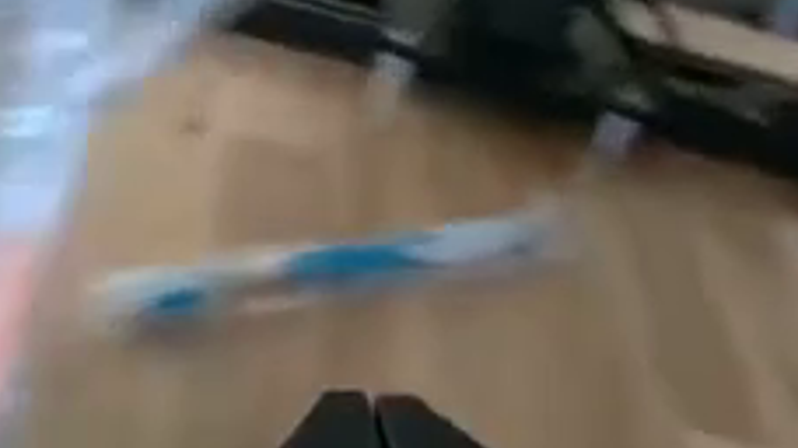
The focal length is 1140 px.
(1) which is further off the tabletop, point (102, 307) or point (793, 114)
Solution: point (793, 114)
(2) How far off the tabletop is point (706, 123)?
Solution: 0.6 inches
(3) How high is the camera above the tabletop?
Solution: 9.0 inches
